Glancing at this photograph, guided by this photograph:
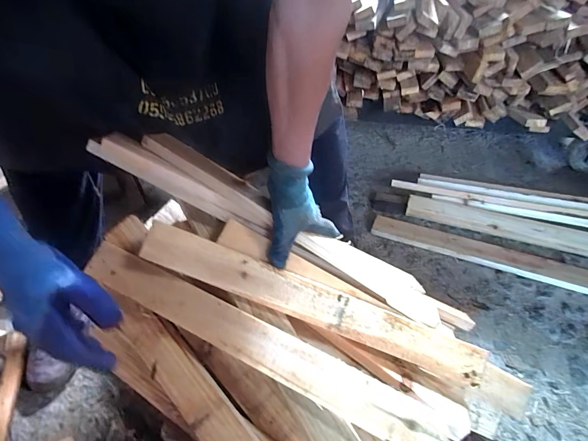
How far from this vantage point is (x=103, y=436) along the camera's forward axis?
1.629 feet

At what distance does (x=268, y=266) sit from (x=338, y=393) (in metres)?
0.173

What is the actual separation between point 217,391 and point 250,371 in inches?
1.89

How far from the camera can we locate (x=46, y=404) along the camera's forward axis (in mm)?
532

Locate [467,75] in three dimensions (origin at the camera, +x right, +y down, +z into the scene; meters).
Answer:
(0.365, -0.307, 0.705)

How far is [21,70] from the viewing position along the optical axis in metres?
0.396

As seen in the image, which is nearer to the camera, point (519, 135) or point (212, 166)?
point (212, 166)

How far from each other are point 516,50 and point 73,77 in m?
0.786

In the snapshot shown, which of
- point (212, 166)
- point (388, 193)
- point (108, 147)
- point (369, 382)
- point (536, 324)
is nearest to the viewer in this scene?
point (369, 382)

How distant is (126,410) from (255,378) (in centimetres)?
23.1

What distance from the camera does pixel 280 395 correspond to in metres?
0.444

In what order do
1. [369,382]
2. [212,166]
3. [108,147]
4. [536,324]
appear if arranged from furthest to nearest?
1. [536,324]
2. [212,166]
3. [108,147]
4. [369,382]

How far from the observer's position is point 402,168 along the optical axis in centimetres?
96.1

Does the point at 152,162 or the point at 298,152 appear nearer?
the point at 298,152

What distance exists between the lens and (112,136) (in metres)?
0.436

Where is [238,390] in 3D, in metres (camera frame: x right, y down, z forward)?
(-0.075, 0.228, 0.450)

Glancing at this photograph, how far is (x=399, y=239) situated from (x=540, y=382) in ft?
1.125

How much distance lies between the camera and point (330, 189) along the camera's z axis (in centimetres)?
62.5

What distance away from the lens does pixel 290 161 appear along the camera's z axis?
399 millimetres

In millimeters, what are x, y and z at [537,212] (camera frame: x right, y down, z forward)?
(554, -18, 762)

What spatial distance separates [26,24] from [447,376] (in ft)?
2.206

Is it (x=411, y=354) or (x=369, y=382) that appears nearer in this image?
(x=369, y=382)

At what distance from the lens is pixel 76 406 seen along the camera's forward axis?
529 mm
